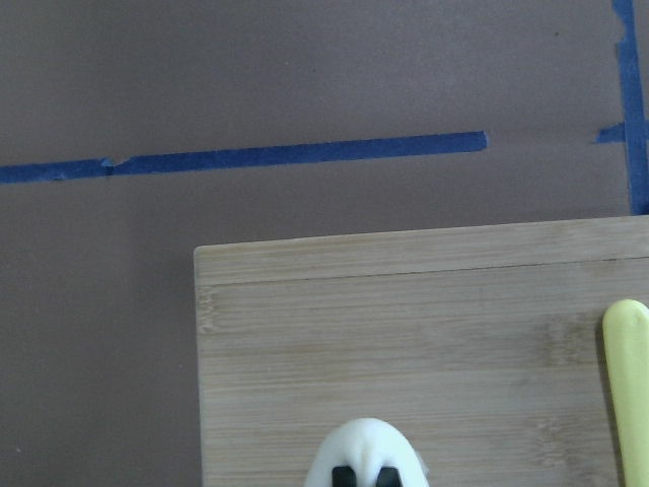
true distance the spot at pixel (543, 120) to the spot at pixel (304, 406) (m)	0.184
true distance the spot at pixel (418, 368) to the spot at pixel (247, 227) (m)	0.110
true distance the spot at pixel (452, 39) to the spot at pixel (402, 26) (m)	0.027
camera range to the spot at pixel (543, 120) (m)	0.237
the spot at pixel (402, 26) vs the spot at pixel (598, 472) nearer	spot at pixel (598, 472)
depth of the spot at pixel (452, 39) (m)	0.243
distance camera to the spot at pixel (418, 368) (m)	0.217
